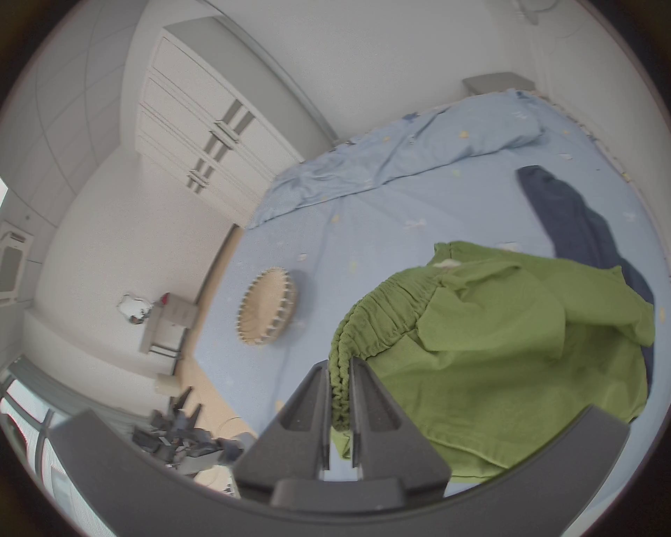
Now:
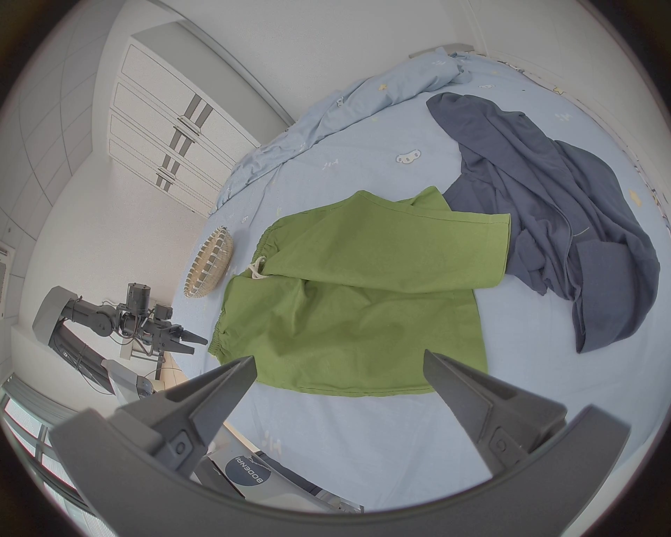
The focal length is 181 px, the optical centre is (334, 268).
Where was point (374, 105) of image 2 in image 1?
[454, 153]
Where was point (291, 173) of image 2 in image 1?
[360, 217]
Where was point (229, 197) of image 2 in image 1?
[272, 217]
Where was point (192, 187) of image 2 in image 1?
[225, 194]
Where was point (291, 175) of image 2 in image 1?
[361, 219]
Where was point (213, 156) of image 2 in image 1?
[250, 166]
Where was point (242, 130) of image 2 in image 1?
[285, 143]
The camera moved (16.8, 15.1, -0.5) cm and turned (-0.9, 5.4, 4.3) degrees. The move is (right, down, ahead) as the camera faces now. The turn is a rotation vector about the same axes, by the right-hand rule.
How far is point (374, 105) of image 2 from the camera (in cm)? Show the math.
Match in image 1: (454, 153)
Lens distortion: too large to triangulate
Depth by eye ≈ 46.3 cm
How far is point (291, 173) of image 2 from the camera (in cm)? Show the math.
Match in image 1: (360, 217)
Lens distortion: too large to triangulate
Depth by eye ≈ 58.2 cm
